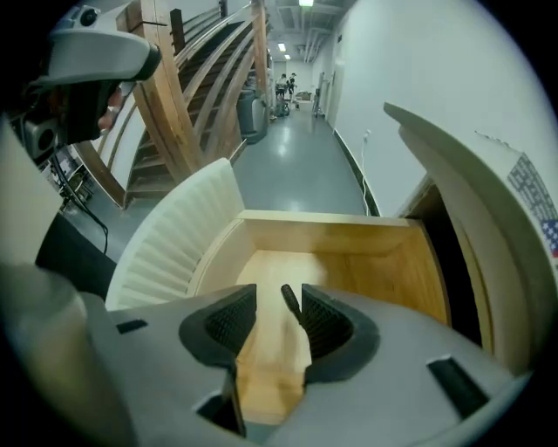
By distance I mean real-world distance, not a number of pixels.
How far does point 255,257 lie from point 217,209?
131 millimetres

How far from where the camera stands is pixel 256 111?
1388mm

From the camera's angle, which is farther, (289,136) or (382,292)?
(289,136)

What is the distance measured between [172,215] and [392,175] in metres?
1.072

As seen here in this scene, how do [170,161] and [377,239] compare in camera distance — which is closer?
[377,239]

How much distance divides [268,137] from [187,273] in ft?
7.106

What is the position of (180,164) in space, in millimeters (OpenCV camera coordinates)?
(-514, -297, 556)

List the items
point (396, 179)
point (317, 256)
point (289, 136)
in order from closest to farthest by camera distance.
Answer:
point (317, 256) < point (396, 179) < point (289, 136)

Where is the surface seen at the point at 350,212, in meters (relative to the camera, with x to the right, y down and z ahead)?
(0.572, -0.072, 0.968)

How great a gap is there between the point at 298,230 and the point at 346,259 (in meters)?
0.126

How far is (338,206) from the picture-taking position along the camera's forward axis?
1007mm

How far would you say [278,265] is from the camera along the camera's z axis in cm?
22.6

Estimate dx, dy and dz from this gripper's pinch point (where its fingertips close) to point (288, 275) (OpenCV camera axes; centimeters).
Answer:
(2.3, 3.9, 10.9)

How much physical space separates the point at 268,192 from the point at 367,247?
98.5cm

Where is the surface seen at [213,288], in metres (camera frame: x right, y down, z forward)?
(-0.081, 0.083, 0.142)

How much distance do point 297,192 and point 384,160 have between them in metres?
0.733

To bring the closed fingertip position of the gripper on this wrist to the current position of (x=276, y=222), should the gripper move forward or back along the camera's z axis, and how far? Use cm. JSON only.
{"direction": "forward", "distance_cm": 5.8}

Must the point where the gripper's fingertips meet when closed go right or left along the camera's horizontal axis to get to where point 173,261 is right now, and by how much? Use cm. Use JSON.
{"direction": "left", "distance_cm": 9.0}

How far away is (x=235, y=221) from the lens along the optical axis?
166 mm

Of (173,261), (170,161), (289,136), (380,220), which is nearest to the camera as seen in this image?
(173,261)

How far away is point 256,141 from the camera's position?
164.8 cm

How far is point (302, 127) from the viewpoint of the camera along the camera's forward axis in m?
2.124

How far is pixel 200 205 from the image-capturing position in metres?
0.113

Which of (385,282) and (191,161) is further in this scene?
(191,161)

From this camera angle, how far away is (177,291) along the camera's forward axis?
102mm

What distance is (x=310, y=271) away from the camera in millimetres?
217

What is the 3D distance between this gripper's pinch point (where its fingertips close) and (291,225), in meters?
0.082
